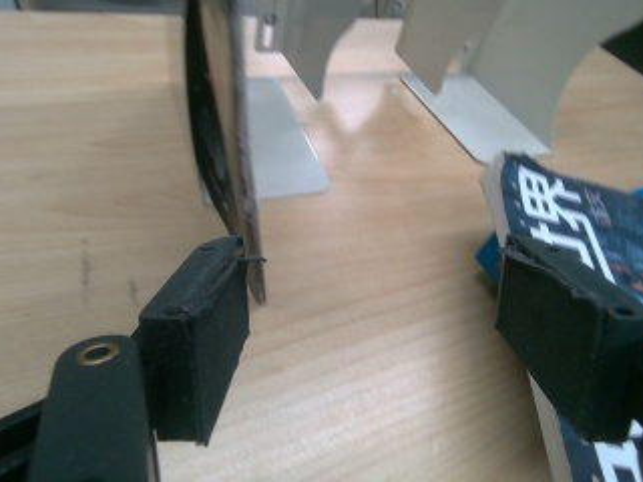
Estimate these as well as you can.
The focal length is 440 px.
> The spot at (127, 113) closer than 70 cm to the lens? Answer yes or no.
yes
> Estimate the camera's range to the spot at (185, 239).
Approximately 24.3 cm.
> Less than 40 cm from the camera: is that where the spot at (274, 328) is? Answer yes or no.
yes
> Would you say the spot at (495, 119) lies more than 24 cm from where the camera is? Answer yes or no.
yes
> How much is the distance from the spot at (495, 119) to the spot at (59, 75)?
Just about 35.8 cm.
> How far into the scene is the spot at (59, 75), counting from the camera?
31.7 cm, roughly.
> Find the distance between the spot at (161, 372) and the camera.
Looks like 6.9 cm.
